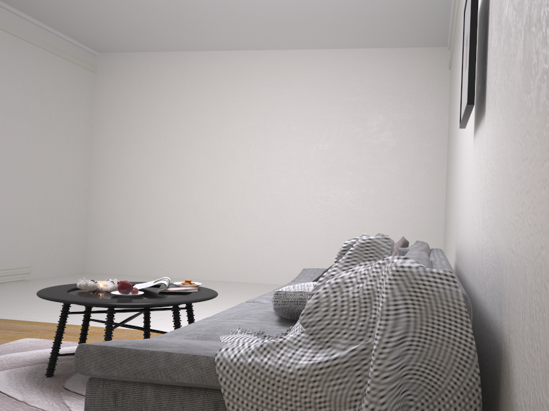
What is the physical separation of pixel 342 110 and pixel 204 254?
109 inches

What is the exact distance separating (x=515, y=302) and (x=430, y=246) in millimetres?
6380

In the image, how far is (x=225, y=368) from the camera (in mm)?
1547

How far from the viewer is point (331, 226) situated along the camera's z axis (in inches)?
308

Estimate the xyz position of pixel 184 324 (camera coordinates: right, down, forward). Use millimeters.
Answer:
(-730, 965, 4807)

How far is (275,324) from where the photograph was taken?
7.48 ft

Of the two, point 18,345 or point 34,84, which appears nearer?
point 18,345

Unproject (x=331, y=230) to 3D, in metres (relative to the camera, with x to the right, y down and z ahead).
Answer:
(0.76, 0.34, 7.81)

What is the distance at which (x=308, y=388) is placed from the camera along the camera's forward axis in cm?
148

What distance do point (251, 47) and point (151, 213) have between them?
8.90 ft

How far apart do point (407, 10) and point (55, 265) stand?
5525 mm

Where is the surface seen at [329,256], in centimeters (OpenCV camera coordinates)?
(74, 69, 780)

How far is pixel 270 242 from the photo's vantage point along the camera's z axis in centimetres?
802

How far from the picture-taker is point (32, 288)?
22.1 ft

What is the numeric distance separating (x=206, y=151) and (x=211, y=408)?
687cm

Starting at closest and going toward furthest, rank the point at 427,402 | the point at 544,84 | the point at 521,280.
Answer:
the point at 544,84
the point at 521,280
the point at 427,402

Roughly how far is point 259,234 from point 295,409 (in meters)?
6.58

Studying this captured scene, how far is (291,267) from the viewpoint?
7932 millimetres

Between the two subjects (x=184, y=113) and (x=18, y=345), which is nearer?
(x=18, y=345)

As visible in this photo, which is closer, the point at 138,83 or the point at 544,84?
the point at 544,84

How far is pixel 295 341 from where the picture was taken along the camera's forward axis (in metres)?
1.60

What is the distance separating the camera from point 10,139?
281 inches

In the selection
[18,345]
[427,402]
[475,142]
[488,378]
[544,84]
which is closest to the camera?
[544,84]
